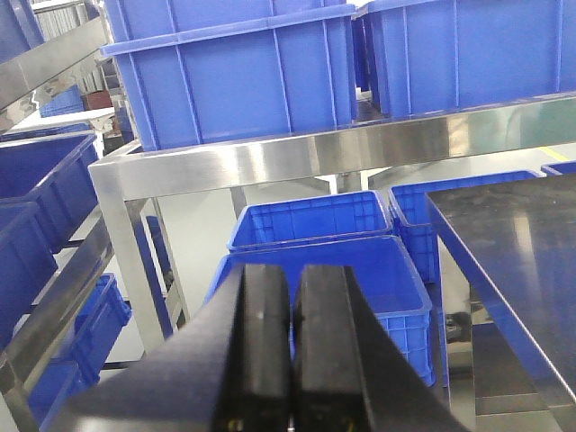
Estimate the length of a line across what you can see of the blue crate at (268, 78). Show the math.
Physical size ≈ 32.1 cm
Opposite edges: (130, 102), (353, 64)
Size in pixels = √((353 - 130)² + (102 - 64)²) = 226 px
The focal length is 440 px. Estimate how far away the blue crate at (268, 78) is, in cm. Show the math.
Depth = focal length · physical size / size in pixels = 440 · 32.1 / 226 = 62.5 cm
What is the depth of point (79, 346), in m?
1.108
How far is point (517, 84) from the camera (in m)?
0.620
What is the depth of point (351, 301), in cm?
9.8
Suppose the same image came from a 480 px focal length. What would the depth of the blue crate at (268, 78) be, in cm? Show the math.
Depth = focal length · physical size / size in pixels = 480 · 32.1 / 226 = 68.2 cm
